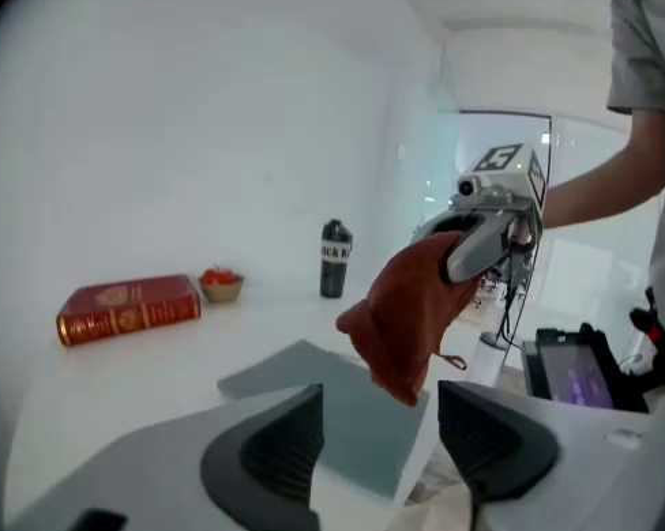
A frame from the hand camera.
**The cloth located at (405, 317) or the spot at (436, 181): which one is farther away from the camera?**
I think the spot at (436, 181).

**Could you check if the spot at (481, 138) is closer to the camera than 100 centimeters?**
No

**Report the depth value at the spot at (413, 301).**
It's about 12.8 centimeters away.

**The cloth located at (405, 317) is how far from the spot at (376, 289)?**
Around 2.9 centimeters.

**Is the spot at (344, 452) or is the spot at (280, 208) the farther one from the camera?**
The spot at (280, 208), by depth.

**the depth at the spot at (376, 289)?**
I'd estimate 14.1 centimeters.

**Guess how far the spot at (446, 405) is from the lens.**
About 7.0 centimeters from the camera.

